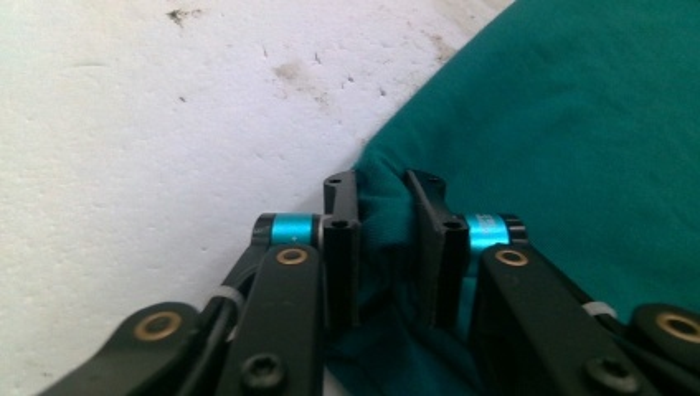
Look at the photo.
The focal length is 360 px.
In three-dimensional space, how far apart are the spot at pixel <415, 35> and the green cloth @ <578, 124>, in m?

0.081 m

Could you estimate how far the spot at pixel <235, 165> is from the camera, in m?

0.117 m

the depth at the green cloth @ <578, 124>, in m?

0.144 m

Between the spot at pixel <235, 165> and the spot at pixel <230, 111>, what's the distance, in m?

0.023 m

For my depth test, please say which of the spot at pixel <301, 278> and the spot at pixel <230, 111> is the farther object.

The spot at pixel <230, 111>

